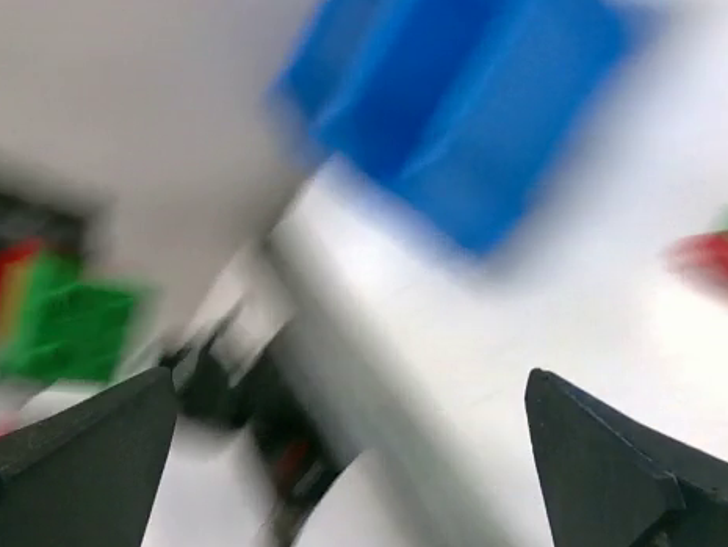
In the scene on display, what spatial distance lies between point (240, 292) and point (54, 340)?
603 millimetres

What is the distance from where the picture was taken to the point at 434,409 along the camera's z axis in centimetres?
46.9

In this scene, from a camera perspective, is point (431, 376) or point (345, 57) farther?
point (345, 57)

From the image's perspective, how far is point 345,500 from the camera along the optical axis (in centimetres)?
49.7

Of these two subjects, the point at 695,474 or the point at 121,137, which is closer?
the point at 695,474

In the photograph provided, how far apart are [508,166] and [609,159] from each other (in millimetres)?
71

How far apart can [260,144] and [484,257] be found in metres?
0.39

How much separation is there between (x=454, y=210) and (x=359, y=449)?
0.22 m

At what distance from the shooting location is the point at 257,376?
0.65 meters

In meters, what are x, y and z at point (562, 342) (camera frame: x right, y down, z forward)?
(0.132, 0.046, 0.405)

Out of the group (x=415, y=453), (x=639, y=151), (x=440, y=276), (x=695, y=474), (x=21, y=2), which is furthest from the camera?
(x=21, y=2)

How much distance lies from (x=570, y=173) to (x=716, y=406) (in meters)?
0.20

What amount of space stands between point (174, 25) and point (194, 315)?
0.36 m

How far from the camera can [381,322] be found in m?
0.56

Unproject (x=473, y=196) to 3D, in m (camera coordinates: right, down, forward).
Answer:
(0.080, -0.055, 0.450)

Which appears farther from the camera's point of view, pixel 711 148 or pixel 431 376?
pixel 431 376

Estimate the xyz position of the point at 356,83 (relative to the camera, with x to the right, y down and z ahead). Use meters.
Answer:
(-0.006, -0.156, 0.517)

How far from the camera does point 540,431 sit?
0.14 meters

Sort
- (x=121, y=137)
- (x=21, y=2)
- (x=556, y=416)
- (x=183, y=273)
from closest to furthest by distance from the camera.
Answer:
(x=556, y=416), (x=21, y=2), (x=121, y=137), (x=183, y=273)

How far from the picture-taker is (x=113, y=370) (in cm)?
17.2

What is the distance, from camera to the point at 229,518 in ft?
2.04

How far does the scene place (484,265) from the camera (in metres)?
0.48

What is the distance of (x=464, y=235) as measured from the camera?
463mm
